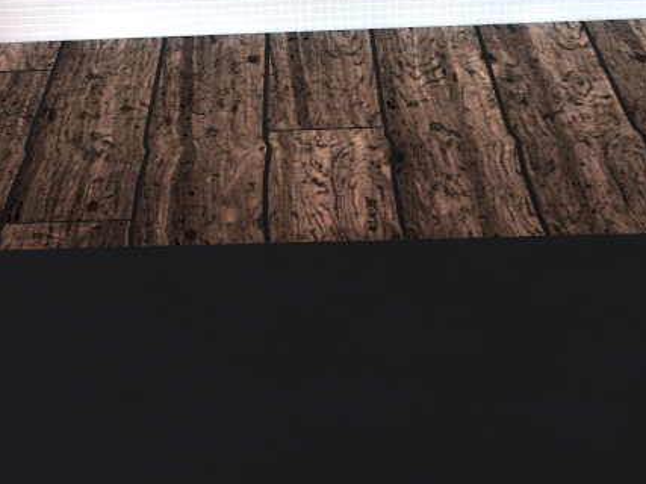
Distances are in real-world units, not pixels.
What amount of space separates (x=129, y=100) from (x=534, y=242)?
1979 mm

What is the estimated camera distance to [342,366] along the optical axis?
52cm

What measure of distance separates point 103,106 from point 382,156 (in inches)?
21.8

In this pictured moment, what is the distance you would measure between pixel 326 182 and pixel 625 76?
0.67 m

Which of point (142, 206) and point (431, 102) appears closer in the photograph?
point (142, 206)

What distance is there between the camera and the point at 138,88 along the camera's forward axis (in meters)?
2.54

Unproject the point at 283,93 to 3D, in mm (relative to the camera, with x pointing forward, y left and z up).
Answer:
(2514, 74, 280)

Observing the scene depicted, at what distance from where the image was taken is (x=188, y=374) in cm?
52

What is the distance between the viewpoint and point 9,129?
241cm

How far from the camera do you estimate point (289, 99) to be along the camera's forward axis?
2493mm

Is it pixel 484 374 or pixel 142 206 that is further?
pixel 142 206

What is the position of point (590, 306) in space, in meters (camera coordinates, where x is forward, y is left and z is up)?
(0.55, -0.11, -0.03)

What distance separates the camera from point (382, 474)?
471 mm

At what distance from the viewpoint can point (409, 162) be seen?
2.28 m

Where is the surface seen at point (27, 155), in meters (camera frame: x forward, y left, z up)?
(2.32, 0.52, 0.15)

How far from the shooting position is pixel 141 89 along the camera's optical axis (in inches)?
100.0

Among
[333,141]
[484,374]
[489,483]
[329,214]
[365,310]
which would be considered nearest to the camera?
[489,483]

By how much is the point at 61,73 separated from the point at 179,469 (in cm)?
223

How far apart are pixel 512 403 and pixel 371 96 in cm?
202

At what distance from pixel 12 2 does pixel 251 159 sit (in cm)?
74

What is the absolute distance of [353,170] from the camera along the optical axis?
88.9 inches

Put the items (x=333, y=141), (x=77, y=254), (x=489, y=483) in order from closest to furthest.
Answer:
1. (x=489, y=483)
2. (x=77, y=254)
3. (x=333, y=141)
